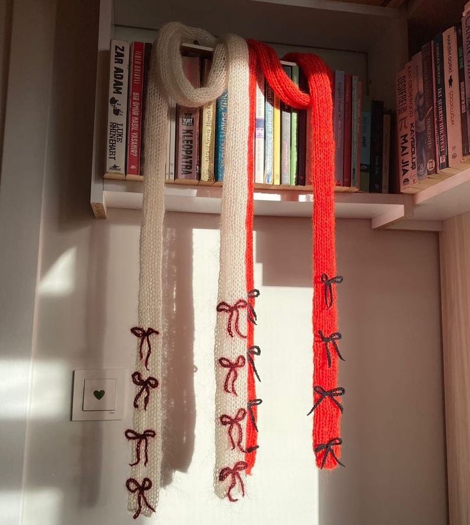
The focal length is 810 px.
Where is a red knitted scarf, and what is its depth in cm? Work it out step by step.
Location: (319, 235)
Endpoints: (297, 53), (319, 465)
Apparent span = sqrt((319 - 297)^2 + (465 - 53)^2) = 413 px
True span ≈ 61.0 cm
Distance = focal length * true span / apparent span = 810 * 61.0 / 413 = 119.6 cm
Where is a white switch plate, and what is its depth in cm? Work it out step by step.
Location: (95, 396)
Endpoints: (71, 414), (126, 374)
Apparent span = sqrt((126 - 71)^2 + (414 - 374)^2) = 68 px
True span ≈ 10.7 cm
Distance = focal length * true span / apparent span = 810 * 10.7 / 68 = 127.5 cm
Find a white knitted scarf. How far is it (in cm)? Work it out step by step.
Location: (229, 264)
Endpoints: (149, 513), (199, 30)
Apparent span = sqrt((199 - 149)^2 + (513 - 30)^2) = 486 px
True span ≈ 70.4 cm
Distance = focal length * true span / apparent span = 810 * 70.4 / 486 = 117.3 cm
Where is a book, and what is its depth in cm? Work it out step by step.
Location: (453, 96)
Endpoints: (449, 28), (455, 166)
Apparent span = sqrt((455 - 449)^2 + (166 - 28)^2) = 138 px
True span ≈ 19.6 cm
Distance = focal length * true span / apparent span = 810 * 19.6 / 138 = 115.0 cm
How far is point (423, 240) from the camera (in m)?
1.410
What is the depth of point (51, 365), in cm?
127.1
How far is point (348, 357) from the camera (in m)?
1.365
